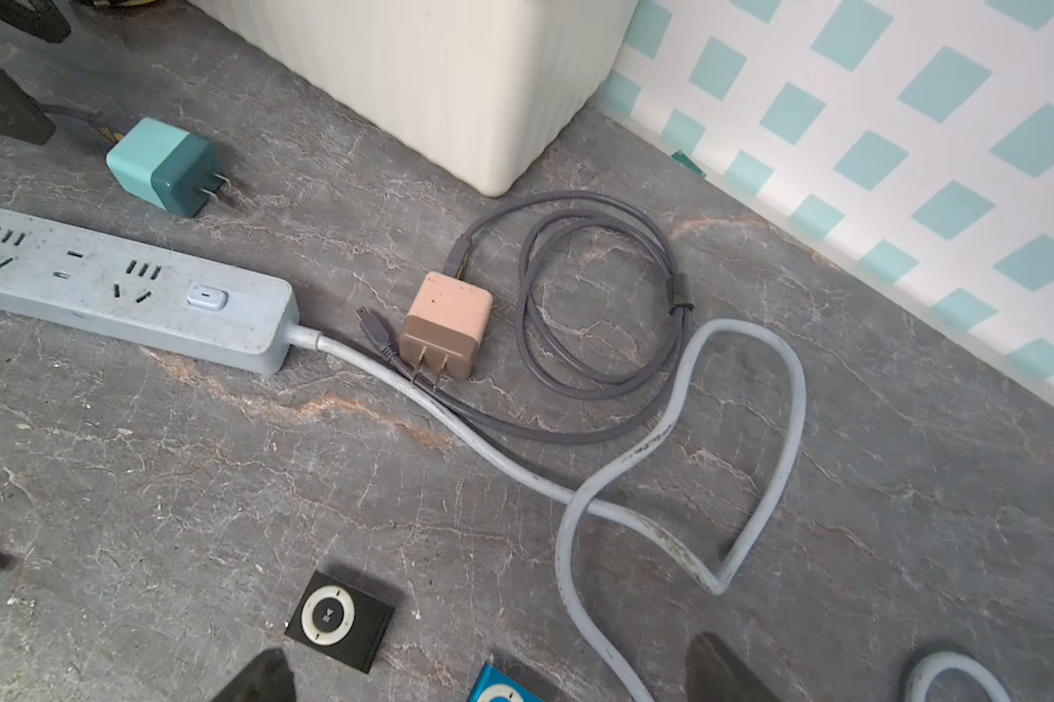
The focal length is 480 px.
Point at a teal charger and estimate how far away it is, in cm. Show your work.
Pixel: (164, 164)
Endpoints: (150, 202), (185, 131)
Size in pixels = √((185 - 150)² + (202 - 131)²) = 79 px
Real size ≈ 4.4 cm
Distance from the camera = focal length × real size / size in pixels = 480 × 4.4 / 79 = 26.7 cm
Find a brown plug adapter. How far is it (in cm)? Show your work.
Pixel: (449, 313)
Endpoints: (429, 368), (460, 280)
Size in pixels = √((460 - 429)² + (368 - 280)²) = 93 px
Real size ≈ 4.9 cm
Distance from the camera = focal length × real size / size in pixels = 480 × 4.9 / 93 = 25.3 cm
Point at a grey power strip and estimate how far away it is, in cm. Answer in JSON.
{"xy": [88, 280], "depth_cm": 24.0}
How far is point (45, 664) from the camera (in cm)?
20.5
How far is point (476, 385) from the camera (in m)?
0.275
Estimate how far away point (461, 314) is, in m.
0.259
